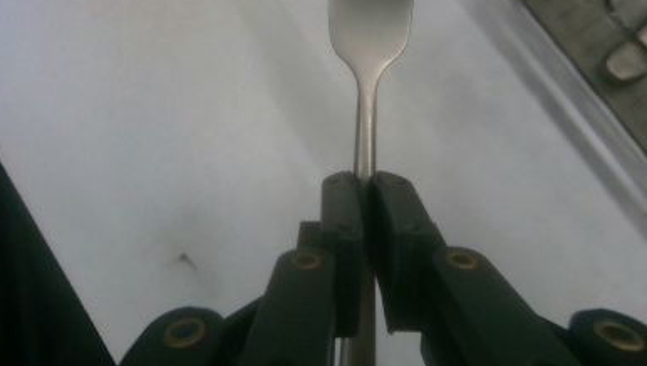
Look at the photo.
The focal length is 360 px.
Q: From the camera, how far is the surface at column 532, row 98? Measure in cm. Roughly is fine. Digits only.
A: 16
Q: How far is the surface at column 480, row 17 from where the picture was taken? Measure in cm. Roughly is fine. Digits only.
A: 17
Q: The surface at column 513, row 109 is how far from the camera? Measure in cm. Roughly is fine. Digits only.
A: 16
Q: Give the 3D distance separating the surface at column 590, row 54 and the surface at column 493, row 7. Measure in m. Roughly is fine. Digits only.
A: 0.05
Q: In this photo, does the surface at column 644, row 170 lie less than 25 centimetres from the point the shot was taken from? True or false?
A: True.
